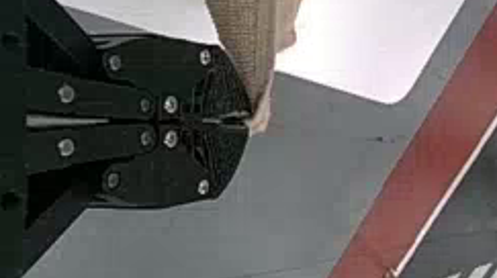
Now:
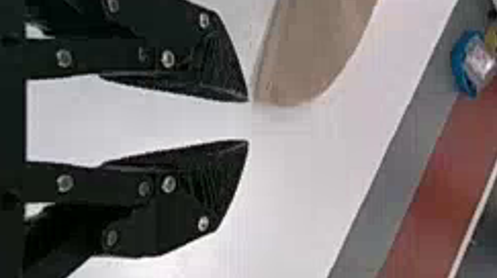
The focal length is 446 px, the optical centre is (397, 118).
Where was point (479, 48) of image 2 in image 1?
out of view
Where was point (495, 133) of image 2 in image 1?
out of view
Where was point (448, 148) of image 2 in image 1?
out of view
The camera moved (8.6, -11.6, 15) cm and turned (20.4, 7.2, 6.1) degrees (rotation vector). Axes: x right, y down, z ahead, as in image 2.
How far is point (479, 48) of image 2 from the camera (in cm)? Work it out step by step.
In image 1: out of view, so can't triangulate
Depth: about 224.6 cm
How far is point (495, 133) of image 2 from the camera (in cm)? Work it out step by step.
In image 1: out of view, so can't triangulate
Depth: about 292.3 cm
